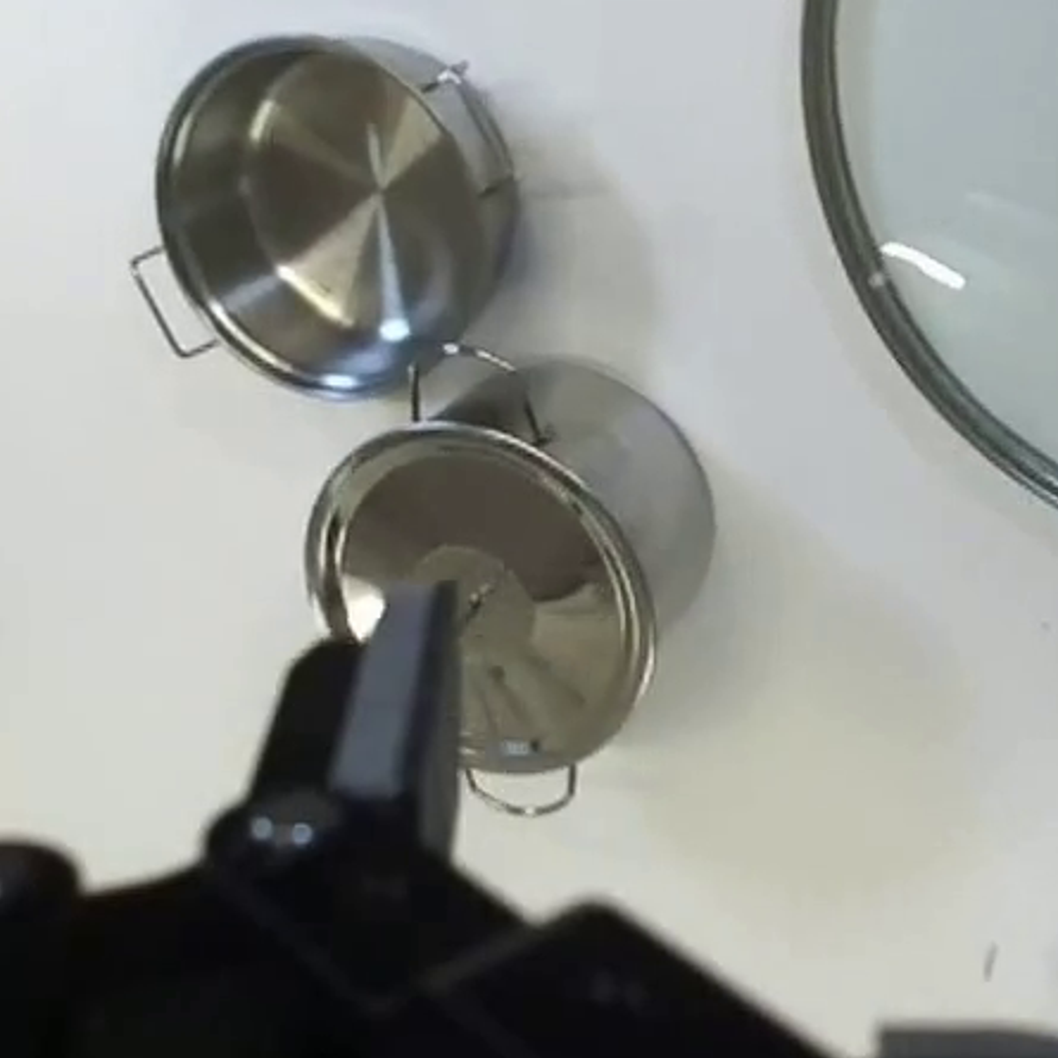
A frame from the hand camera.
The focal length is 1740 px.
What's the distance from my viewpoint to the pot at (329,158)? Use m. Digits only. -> 0.489
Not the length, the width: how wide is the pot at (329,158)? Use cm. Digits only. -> 10.0
